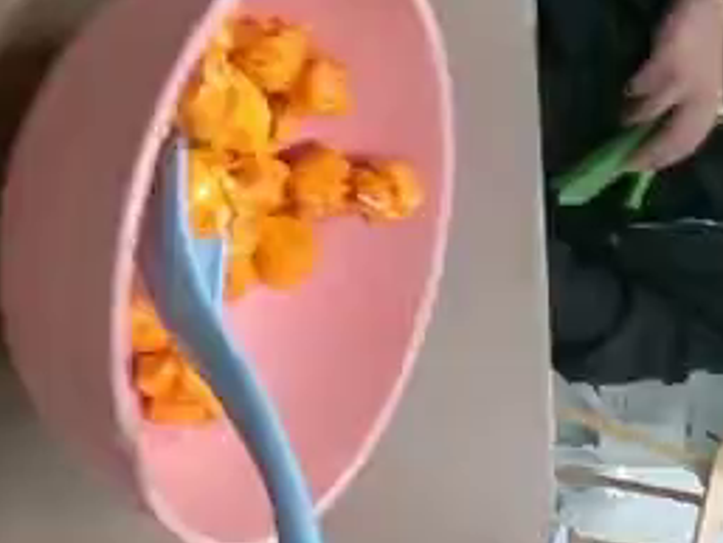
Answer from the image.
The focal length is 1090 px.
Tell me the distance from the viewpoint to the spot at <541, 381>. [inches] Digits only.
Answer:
27.1
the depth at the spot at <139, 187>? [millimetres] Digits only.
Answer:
178
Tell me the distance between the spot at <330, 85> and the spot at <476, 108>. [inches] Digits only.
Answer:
8.9
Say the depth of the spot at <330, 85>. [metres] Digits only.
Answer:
0.271
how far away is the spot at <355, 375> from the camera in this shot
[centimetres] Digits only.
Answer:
28.9
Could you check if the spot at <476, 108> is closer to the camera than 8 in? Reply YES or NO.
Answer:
NO
